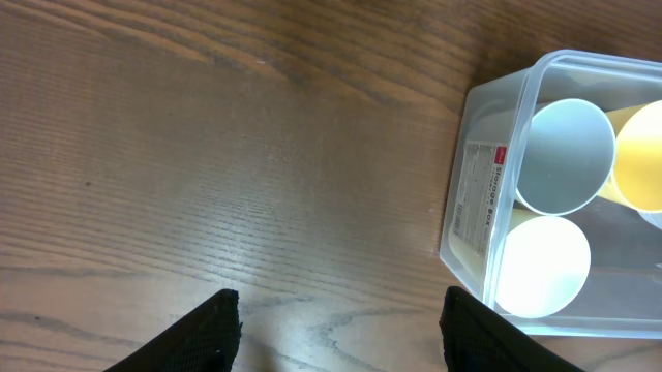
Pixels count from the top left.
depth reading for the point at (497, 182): 8.7 inches
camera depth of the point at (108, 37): 9.8 inches
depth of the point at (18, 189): 10.1 inches
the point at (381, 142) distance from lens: 11.4 inches
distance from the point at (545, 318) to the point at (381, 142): 7.2 inches
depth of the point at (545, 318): 9.5 inches
